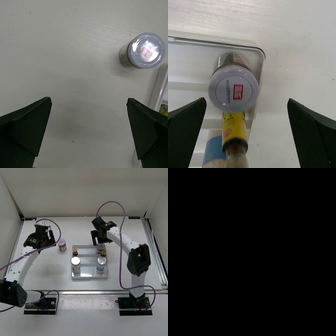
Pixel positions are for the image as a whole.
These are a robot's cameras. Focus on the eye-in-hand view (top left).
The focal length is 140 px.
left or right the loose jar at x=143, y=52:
Right.
